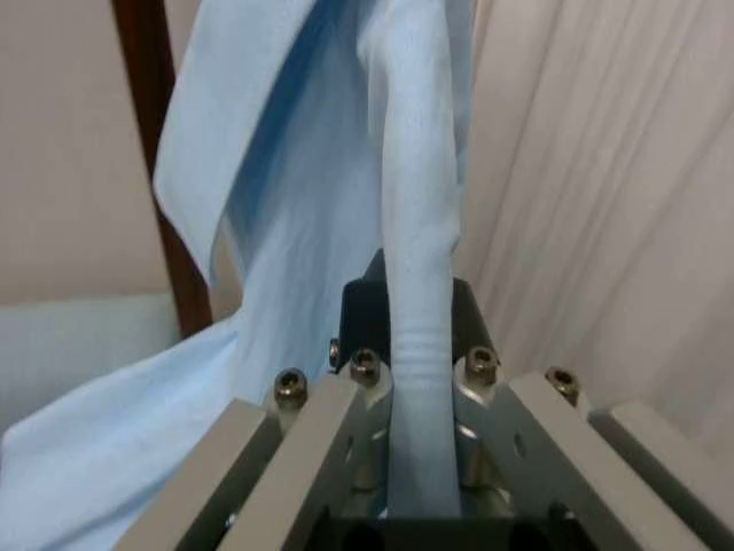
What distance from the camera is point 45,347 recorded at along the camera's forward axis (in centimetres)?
47.1

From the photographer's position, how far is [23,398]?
44.9 centimetres

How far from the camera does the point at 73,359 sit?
0.475 m

